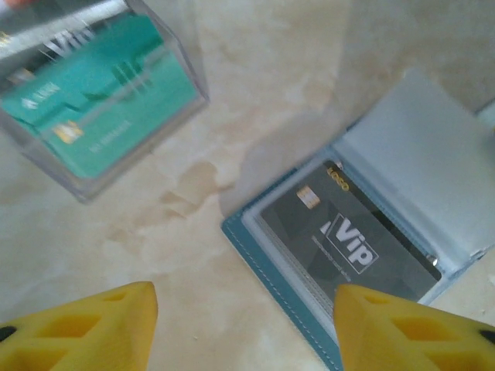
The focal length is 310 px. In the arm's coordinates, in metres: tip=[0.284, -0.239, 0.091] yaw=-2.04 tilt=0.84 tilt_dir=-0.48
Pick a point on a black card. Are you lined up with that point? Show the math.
Black card: pixel (348, 239)
Spot straight below the gripper: (243, 304)
Gap right in the picture ≈ 0.057 m
Gap up in the picture ≈ 0.032 m
Picture right, in the arm's axes = (cos(yaw), sin(yaw)) = (cos(-2.04), sin(-2.04)) = (-0.452, -0.892)
Picture up, in the arm's axes = (-sin(yaw), cos(yaw)) = (0.892, -0.452)
Move = gap right * picture right + gap up * picture up = 0.057 * (-0.452, -0.892) + 0.032 * (0.892, -0.452) = (0.003, -0.065) m
New position = tip + move = (0.284, -0.239) + (0.003, -0.065) = (0.287, -0.304) m
Length of the move = sqrt(0.003^2 + (-0.065)^2) = 0.065 m
Lined up (within 0.02 m)? 0.065 >= 0.02, so no
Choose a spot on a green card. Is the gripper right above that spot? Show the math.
Green card: pixel (93, 100)
Spot straight below the gripper: (243, 304)
Gap right in the picture ≈ -0.084 m
Gap up in the picture ≈ 0.104 m
Picture right, in the arm's axes = (cos(yaw), sin(yaw)) = (cos(-2.04), sin(-2.04)) = (-0.452, -0.892)
Picture up, in the arm's axes = (-sin(yaw), cos(yaw)) = (0.892, -0.452)
Move = gap right * picture right + gap up * picture up = -0.084 * (-0.452, -0.892) + 0.104 * (0.892, -0.452) = (0.131, 0.028) m
New position = tip + move = (0.284, -0.239) + (0.131, 0.028) = (0.415, -0.211) m
Length of the move = sqrt(0.131^2 + 0.028^2) = 0.134 m
Lined up (within 0.02 m)? 0.134 >= 0.02, so no
